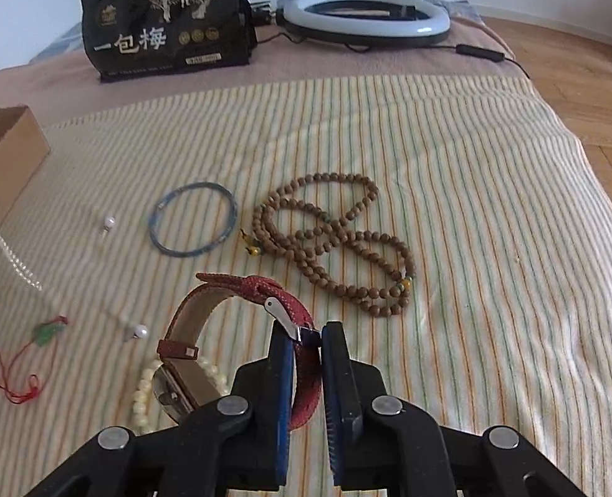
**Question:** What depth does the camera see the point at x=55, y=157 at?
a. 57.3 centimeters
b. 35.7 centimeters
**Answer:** b

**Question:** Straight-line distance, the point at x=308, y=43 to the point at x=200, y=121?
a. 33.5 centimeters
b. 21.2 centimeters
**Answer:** b

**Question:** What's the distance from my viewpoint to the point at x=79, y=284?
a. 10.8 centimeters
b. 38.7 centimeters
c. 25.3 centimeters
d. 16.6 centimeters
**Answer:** c

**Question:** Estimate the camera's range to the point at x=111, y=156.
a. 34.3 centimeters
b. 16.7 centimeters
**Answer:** a

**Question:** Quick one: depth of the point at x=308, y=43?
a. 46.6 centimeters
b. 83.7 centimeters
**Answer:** a

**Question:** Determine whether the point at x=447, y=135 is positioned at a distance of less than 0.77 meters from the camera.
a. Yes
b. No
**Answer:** a

